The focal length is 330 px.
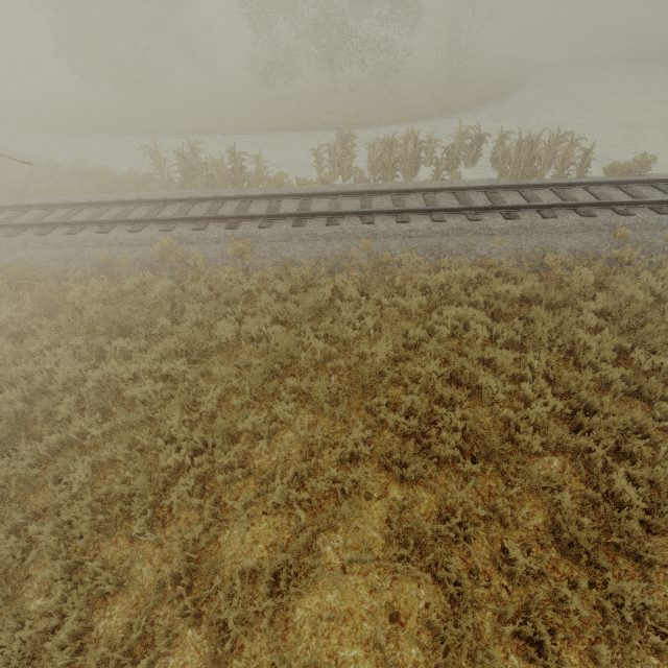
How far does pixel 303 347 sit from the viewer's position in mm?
6484

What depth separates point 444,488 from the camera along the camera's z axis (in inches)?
188

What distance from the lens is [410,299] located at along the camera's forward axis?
7391 millimetres

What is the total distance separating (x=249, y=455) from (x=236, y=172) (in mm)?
11796

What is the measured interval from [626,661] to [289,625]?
11.3 ft

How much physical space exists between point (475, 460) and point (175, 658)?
4.41 metres

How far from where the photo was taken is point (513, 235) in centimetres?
888

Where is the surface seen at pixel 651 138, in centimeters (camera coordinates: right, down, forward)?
(1600, -985, 1681)

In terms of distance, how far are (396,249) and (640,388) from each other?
560cm

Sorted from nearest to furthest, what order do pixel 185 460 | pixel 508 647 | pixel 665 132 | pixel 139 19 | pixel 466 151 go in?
1. pixel 508 647
2. pixel 185 460
3. pixel 466 151
4. pixel 665 132
5. pixel 139 19

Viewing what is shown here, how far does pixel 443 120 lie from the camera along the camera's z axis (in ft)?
70.0

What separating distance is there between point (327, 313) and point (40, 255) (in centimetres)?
868

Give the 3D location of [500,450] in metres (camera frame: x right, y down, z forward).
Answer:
(2.40, 1.68, 4.82)

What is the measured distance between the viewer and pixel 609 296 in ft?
23.6

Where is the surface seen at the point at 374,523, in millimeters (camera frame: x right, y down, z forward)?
(542, 2557, 4508)

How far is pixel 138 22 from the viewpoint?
2502 cm

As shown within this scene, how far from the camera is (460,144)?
45.8ft

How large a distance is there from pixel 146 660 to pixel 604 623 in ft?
16.1

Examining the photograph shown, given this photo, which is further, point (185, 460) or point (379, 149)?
point (379, 149)

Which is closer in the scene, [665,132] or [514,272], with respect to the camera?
[514,272]

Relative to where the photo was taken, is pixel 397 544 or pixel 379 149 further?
pixel 379 149

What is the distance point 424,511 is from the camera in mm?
4574

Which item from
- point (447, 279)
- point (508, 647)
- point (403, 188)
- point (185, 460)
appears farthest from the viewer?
point (403, 188)
